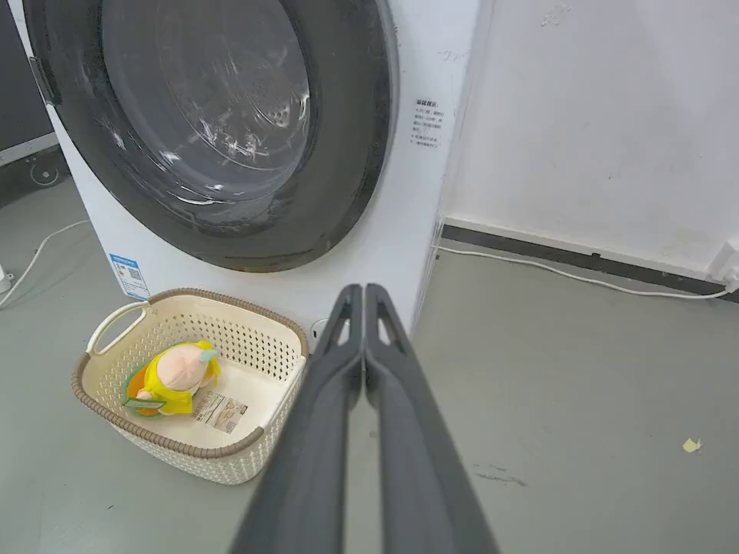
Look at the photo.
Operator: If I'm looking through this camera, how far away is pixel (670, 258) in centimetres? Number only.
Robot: 93.8
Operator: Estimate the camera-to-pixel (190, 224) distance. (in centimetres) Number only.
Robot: 52.0
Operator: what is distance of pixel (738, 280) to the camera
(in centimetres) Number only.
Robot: 86.6
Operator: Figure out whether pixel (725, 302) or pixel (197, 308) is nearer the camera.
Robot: pixel (197, 308)
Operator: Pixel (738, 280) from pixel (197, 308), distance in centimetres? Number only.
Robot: 116.5
